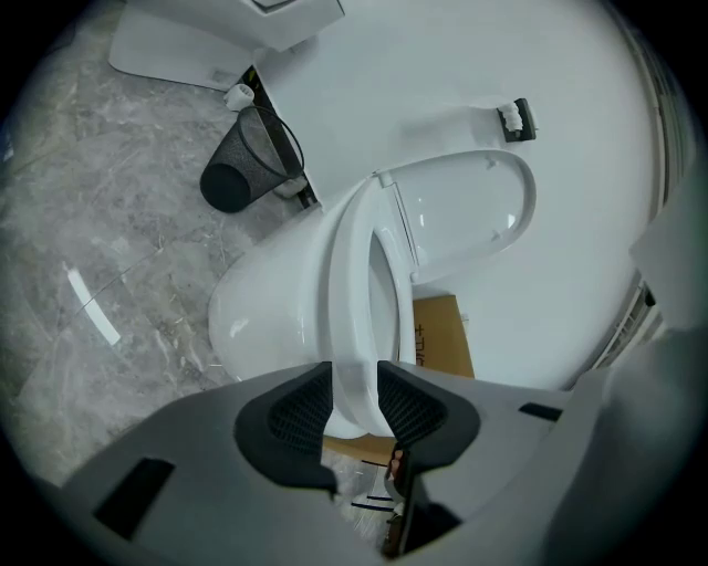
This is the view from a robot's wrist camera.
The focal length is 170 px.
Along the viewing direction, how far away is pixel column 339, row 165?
26.7 in

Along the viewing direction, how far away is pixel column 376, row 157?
24.6 in

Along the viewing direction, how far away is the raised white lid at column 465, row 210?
18.3 in

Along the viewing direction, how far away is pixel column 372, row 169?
25.8 in

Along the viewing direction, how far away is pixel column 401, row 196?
17.3 in

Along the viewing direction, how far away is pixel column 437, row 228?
20.0 in

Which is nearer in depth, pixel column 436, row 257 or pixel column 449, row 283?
pixel column 436, row 257

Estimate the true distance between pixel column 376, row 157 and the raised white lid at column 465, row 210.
17.2 in

